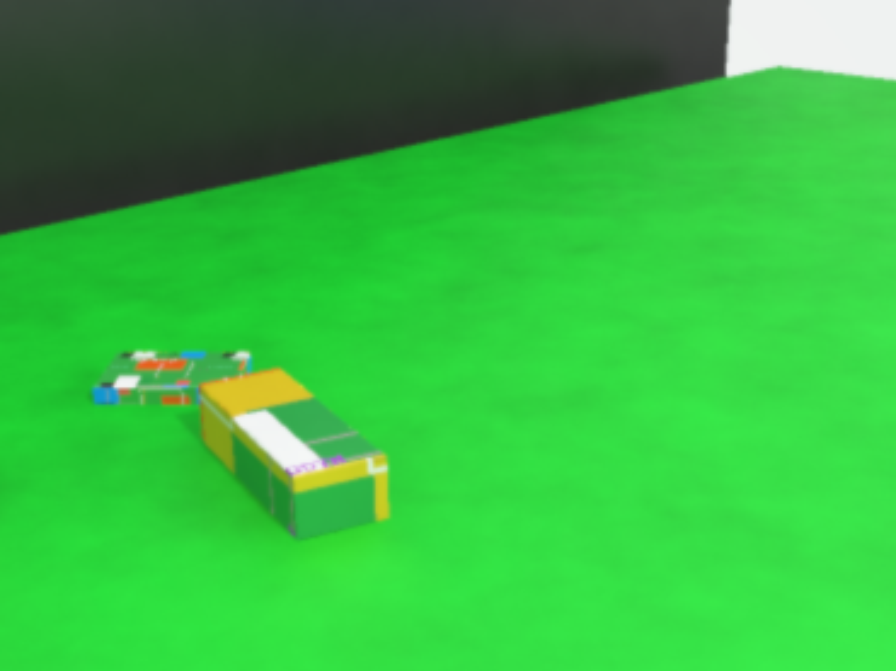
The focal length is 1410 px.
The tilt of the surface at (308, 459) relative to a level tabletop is 1°.
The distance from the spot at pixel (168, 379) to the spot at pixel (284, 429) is 0.122 m.
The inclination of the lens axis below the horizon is 20°.
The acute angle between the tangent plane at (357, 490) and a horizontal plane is 90°.
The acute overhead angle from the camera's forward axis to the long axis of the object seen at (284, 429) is 28°.
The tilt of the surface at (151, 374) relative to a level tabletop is 1°.
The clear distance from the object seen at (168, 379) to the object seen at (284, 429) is 0.032 m.
